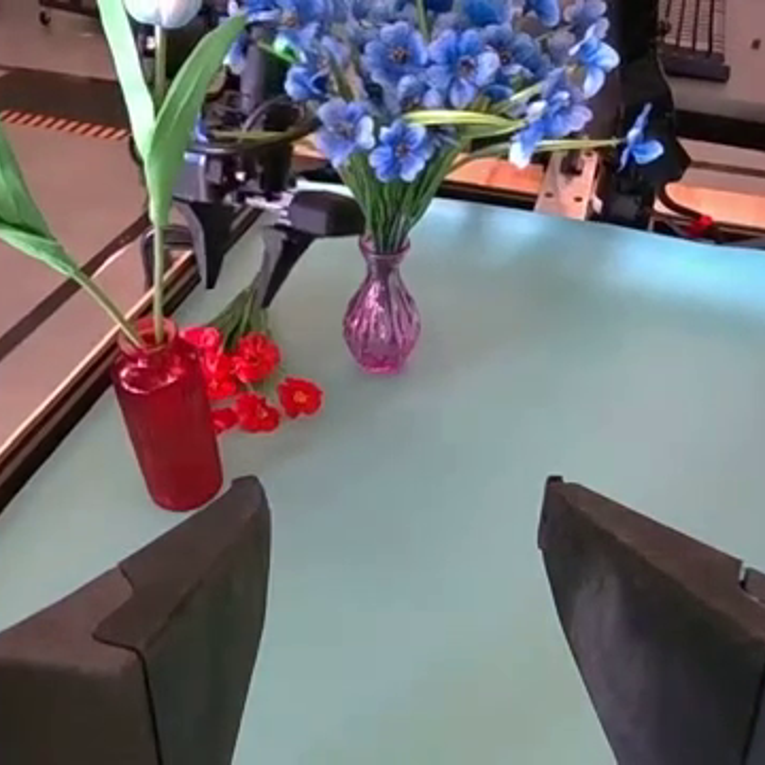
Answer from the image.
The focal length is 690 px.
Relative to the pink vase at (381, 321), the blue flower at (400, 156) in camera depth is closer.
Which way the red vase at (156, 372) moves to reach the blue flower at (400, 156), left or right in the image: right.
best vertical move in the frame to get away from the blue flower at (400, 156): down
With the red vase at (156, 372) as the reference, the pink vase at (381, 321) lies to the right in the picture.
Looking at the image, the blue flower at (400, 156) is positioned relative to the red vase at (156, 372) in this vertical direction: up.
